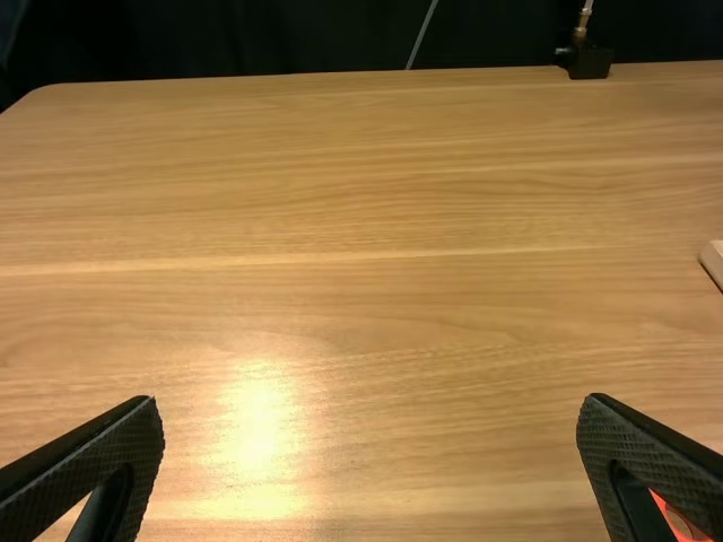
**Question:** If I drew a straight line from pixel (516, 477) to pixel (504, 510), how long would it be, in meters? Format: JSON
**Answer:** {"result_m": 0.017}

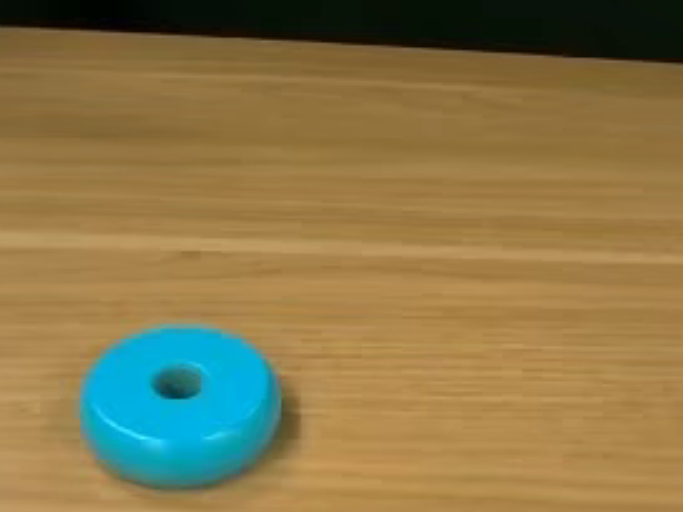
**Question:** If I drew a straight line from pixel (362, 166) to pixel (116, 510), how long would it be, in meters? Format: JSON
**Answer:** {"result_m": 0.238}

